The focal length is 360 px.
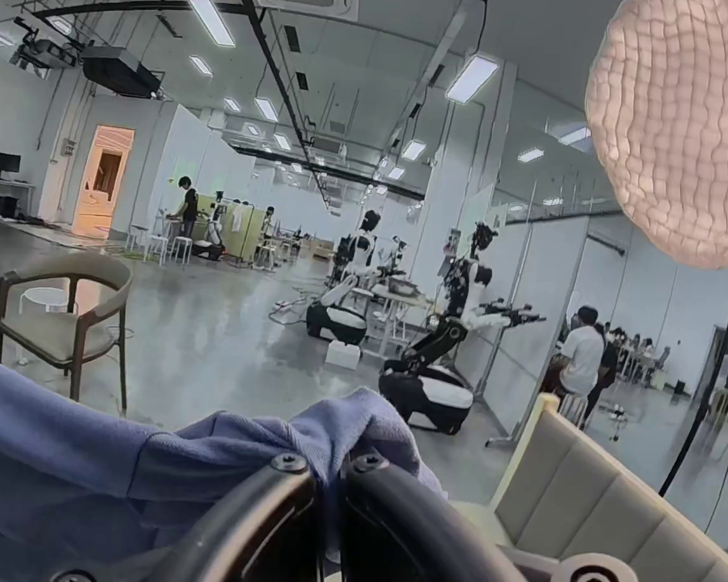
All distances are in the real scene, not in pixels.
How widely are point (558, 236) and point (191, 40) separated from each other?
7.267 metres

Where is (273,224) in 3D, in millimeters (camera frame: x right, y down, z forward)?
(-1864, -1361, 7185)

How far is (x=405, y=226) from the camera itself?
736.9 centimetres

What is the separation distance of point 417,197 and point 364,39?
3248 millimetres

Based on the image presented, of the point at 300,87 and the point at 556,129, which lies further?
the point at 300,87

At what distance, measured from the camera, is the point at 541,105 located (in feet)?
18.933

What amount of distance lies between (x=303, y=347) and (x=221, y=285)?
227.5 cm

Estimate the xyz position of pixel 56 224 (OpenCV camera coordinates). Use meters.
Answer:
(-6.148, -1.317, 5.385)

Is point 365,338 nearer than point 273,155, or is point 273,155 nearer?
point 365,338

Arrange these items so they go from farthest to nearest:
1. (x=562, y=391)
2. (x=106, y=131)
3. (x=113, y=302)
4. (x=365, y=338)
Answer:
(x=106, y=131) > (x=365, y=338) > (x=562, y=391) > (x=113, y=302)

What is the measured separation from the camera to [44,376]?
56.95 inches

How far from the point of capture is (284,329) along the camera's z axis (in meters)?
4.016

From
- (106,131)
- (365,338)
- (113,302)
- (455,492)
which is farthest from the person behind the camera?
(106,131)

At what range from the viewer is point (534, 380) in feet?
8.093

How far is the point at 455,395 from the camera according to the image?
250.5 cm

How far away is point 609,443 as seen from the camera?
3103mm

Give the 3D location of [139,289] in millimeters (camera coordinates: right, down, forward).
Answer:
(-2687, -12, 3773)

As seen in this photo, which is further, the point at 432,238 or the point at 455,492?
the point at 432,238

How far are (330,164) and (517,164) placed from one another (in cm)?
401.2

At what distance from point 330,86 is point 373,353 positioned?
594.3 centimetres

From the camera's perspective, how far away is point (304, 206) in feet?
23.983

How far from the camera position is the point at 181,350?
8.743 ft

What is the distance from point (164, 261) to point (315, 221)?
3.173 meters
